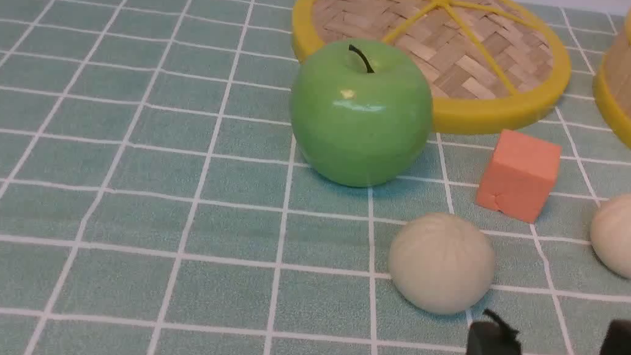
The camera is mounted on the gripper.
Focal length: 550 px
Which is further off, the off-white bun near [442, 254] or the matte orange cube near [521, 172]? matte orange cube
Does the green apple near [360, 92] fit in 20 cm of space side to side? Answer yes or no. yes
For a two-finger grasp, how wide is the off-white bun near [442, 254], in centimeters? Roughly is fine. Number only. 5
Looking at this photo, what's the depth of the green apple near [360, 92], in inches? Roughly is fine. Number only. 11
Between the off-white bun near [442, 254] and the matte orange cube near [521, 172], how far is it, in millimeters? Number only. 86
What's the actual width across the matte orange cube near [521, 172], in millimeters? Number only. 37
